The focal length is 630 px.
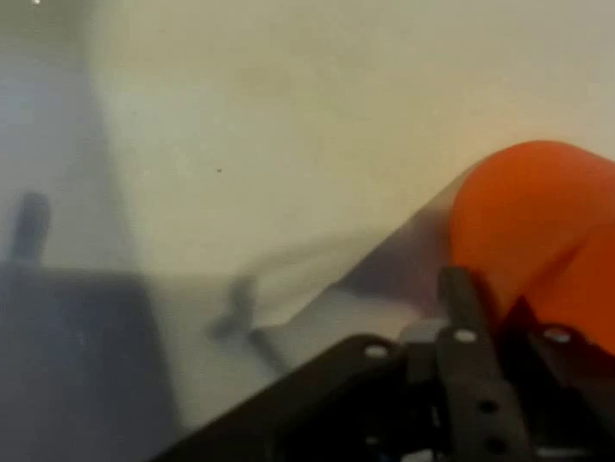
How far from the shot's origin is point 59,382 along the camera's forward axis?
0.25 m

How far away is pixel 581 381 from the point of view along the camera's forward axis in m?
0.10

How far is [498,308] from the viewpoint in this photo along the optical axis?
14.3 centimetres

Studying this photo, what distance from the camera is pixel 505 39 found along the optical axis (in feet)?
0.63

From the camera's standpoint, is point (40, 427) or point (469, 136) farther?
point (40, 427)

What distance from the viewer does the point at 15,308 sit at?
0.23 metres

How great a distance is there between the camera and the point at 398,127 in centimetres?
20.5

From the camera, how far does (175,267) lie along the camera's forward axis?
22.7 cm

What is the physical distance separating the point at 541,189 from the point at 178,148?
0.372 feet

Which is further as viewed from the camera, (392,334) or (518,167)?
(392,334)

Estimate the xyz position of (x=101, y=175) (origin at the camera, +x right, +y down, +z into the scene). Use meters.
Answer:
(-0.067, -0.018, 0.213)

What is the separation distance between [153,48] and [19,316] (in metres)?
0.11

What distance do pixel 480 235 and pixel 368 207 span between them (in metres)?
0.05

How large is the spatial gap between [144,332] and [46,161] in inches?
2.74

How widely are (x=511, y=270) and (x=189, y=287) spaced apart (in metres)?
0.12

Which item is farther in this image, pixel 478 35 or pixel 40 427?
pixel 40 427

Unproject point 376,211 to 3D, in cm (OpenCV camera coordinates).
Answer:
(2.4, -0.7, 21.8)

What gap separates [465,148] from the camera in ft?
0.68

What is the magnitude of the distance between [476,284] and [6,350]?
0.579 feet

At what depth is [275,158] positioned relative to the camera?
8.26 inches

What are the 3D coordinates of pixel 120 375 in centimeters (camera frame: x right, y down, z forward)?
(-7.1, 5.5, 24.6)
